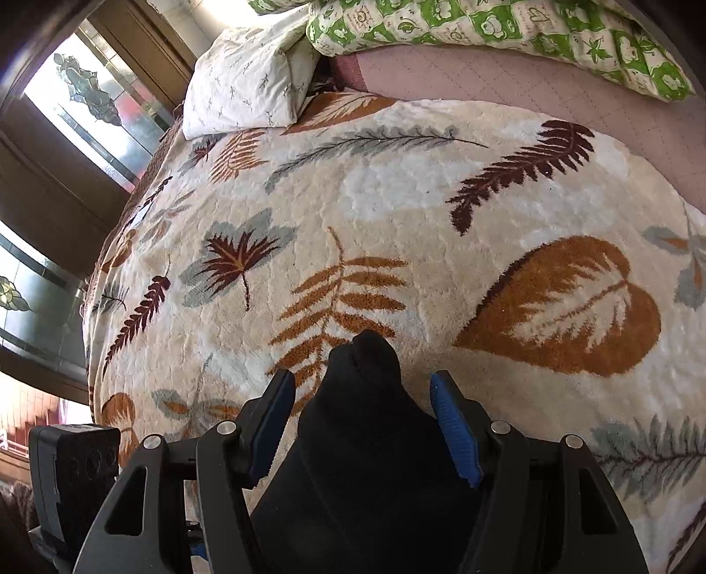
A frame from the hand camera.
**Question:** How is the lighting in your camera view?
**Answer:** Daylight, brightest at the upper left

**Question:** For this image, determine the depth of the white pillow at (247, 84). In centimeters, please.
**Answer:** Around 30.5 centimetres.

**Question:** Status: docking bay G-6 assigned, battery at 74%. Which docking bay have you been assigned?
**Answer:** Bay G-6

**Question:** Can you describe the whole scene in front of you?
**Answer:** I'm looking down at a bed covered with a beige blanket patterned with brown, dark red and grey leaves. A white pillow and a green-and-white patterned piece of bedding lie at the far side, and there are dark frames with glass panes on the left. Black fabric is bunched up between my gripper's two jaws.

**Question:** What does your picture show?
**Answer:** It shows my gripper's jaws around some black fabric, above a bed with a leaf-patterned blanket.

